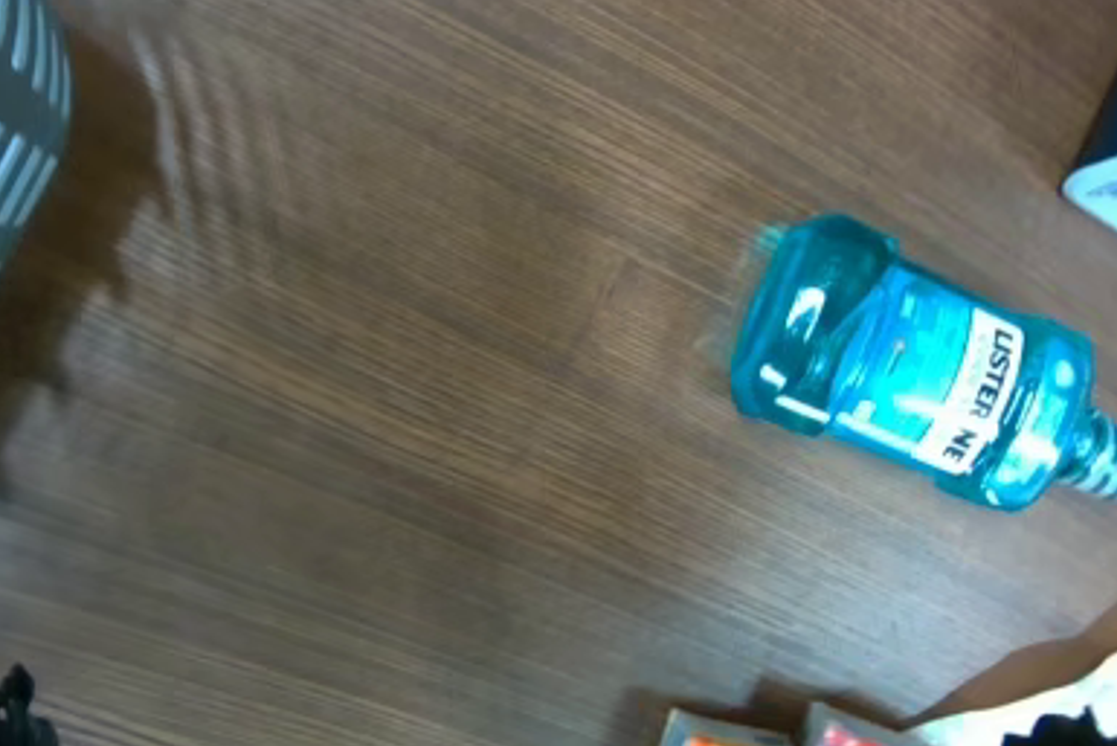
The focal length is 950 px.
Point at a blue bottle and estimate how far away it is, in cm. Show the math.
Location: (889, 364)
Edge pixels: (914, 466), (977, 301)
Size in the image = sqrt((977 - 914)^2 + (466 - 301)^2) = 177 px
Real size ≈ 6.3 cm
Distance = focal length * real size / size in the image = 950 * 6.3 / 177 = 33.8 cm
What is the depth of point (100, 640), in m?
0.31
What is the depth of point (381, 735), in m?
0.34
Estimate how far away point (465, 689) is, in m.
0.35
